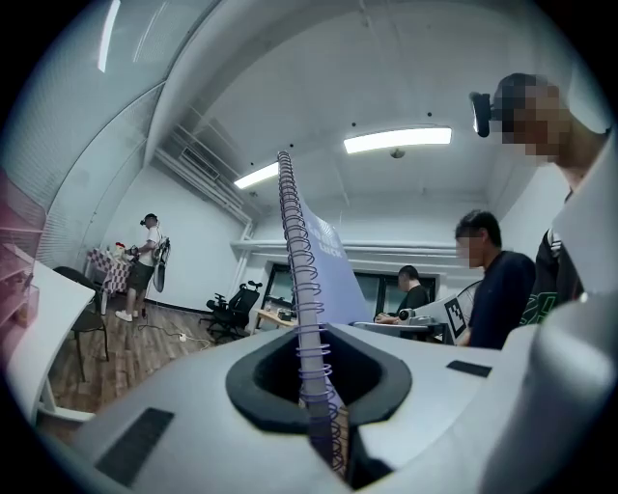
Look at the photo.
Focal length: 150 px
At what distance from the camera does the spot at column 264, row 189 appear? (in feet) 10.9 feet
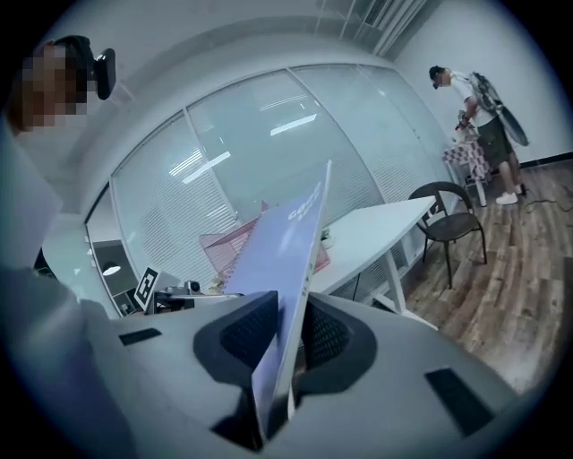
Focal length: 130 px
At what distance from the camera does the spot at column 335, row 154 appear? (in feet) 3.1 feet
